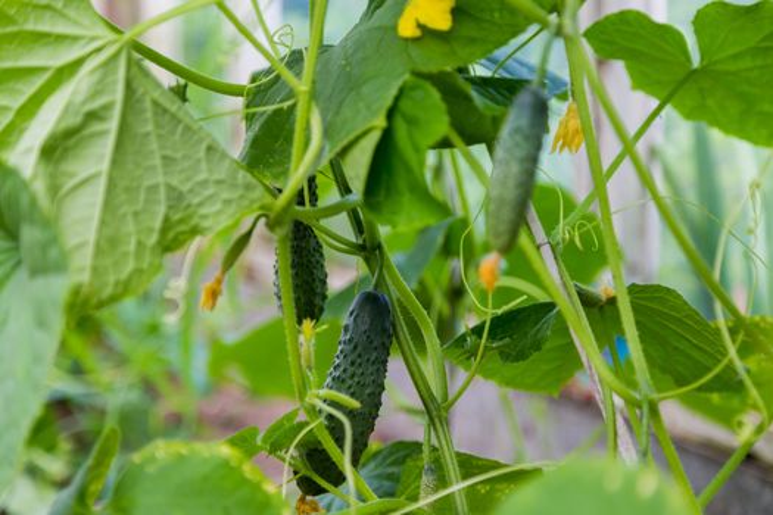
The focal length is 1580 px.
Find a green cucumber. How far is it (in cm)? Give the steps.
Pixel: (355, 384)
Endpoints: (320, 493), (380, 293)
Span in the image = √((380 - 320)² + (493 - 293)²) = 209 px
Real span ≈ 11.3 cm
Distance = focal length · real span / span in the image = 1580 · 11.3 / 209 = 85.4 cm
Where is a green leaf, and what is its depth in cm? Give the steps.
Pixel: (408, 159)
Endpoints: (396, 225), (421, 80)
Span in the image = √((421 - 396)² + (225 - 80)²) = 147 px
Real span ≈ 7.2 cm
Distance = focal length · real span / span in the image = 1580 · 7.2 / 147 = 77.4 cm
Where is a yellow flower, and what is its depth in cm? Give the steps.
Pixel: (569, 131)
Endpoints: (563, 150), (573, 100)
Span in the image = √((573 - 563)² + (150 - 100)²) = 51 px
Real span ≈ 2.7 cm
Distance = focal length · real span / span in the image = 1580 · 2.7 / 51 = 83.6 cm
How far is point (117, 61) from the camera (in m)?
0.788
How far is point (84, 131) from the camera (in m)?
0.771
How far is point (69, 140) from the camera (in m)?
0.769
